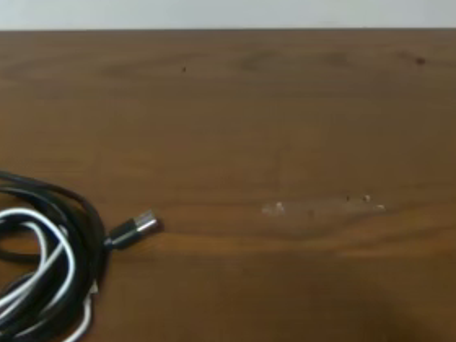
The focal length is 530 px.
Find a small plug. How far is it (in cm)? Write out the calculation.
Pixel: (139, 227)
Edges: (105, 245), (157, 219)
Size in the image = √((157 - 105)² + (245 - 219)²) = 58 px
Actual size ≈ 3.5 cm
Distance from the camera = focal length × actual size / size in the image = 530 × 3.5 / 58 = 32.0 cm
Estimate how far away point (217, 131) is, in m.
0.437
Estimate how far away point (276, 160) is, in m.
0.400
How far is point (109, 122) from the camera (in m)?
0.451
